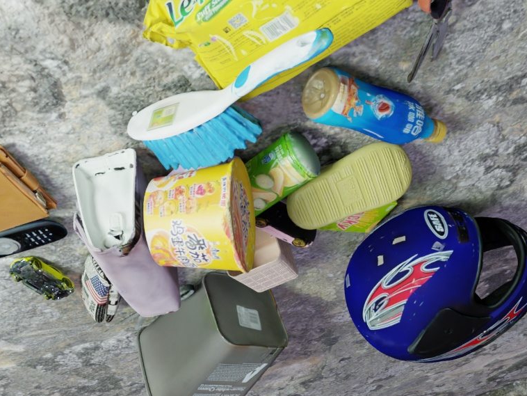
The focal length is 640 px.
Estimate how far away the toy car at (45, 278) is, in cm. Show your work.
Edge pixels: (12, 261), (69, 295)
Real size across the line of sight ≈ 9.9 cm
Apparent size = √((69 - 12)² + (295 - 261)²) = 66 px
Depth = focal length × real size / apparent size = 640 × 9.9 / 66 = 96.0 cm
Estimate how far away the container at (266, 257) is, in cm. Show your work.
Edge pixels: (227, 272), (297, 275)
Real size across the line of sight ≈ 11.1 cm
Apparent size = √((297 - 227)² + (275 - 272)²) = 70 px
Depth = focal length × real size / apparent size = 640 × 11.1 / 70 = 101.5 cm
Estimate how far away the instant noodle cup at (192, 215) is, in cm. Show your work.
Edge pixels: (235, 157), (235, 271)
Real size across the line of sight ≈ 13.8 cm
Apparent size = 271 - 157 = 114 px
Depth = focal length × real size / apparent size = 640 × 13.8 / 114 = 77.5 cm
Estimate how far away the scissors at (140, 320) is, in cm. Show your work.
Edge pixels: (133, 328), (196, 287)
Real size across the line of sight ≈ 12.4 cm
Apparent size = √((196 - 133)² + (328 - 287)²) = 75 px
Depth = focal length × real size / apparent size = 640 × 12.4 / 75 = 105.8 cm
